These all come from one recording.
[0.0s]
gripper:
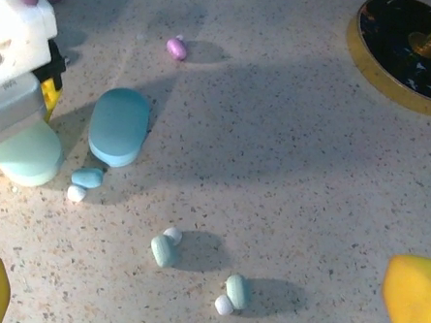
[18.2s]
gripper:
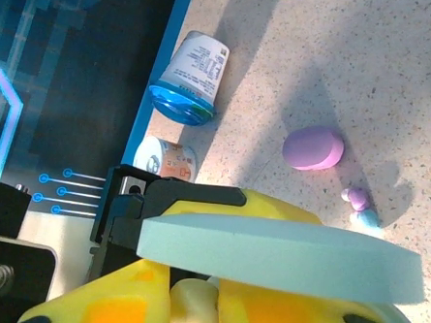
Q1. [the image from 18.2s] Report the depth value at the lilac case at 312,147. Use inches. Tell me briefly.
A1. Looks like 14.3 in.

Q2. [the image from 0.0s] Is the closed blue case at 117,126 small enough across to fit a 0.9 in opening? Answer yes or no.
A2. No

